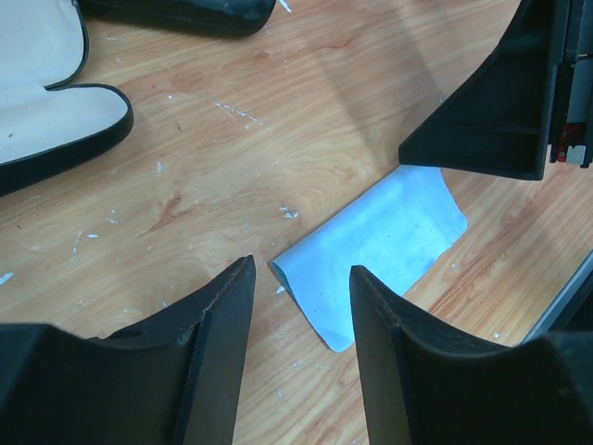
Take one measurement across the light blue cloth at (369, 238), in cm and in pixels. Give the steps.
Physical span ≈ 6.6 cm
Endpoints: (346, 207), (407, 290)
Apparent span = √((407 − 346)² + (290 − 207)²) = 103 px
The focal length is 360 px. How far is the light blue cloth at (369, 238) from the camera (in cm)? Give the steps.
Depth = focal length × physical span ÷ apparent span = 360 × 6.6 ÷ 103 = 23.1 cm
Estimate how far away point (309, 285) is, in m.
0.201
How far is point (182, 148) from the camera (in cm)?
19.1
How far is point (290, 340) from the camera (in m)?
0.196
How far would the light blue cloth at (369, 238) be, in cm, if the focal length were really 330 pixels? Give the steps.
Depth = focal length × physical span ÷ apparent span = 330 × 6.6 ÷ 103 = 21.1 cm
